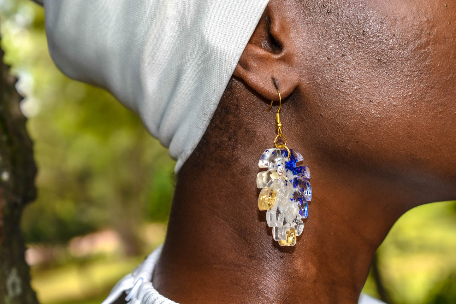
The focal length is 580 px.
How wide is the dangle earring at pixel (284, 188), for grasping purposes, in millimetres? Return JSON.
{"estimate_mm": 22}
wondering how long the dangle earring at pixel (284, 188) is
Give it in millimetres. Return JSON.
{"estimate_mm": 66}
